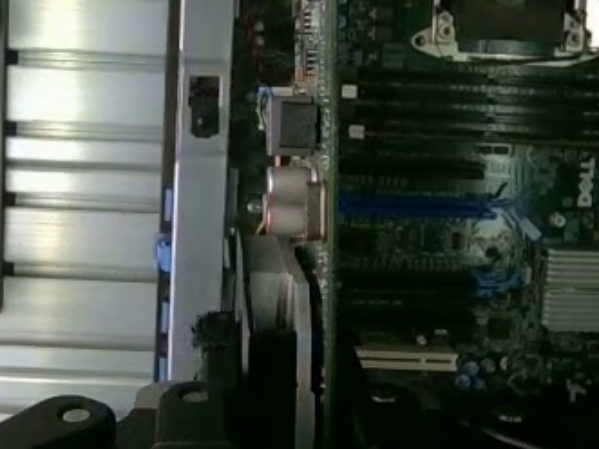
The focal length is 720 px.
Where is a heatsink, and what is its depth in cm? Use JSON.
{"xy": [585, 281], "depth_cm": 38.2}
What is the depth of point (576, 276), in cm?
38.2
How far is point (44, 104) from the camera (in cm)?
39.7
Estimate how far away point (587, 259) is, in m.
0.38
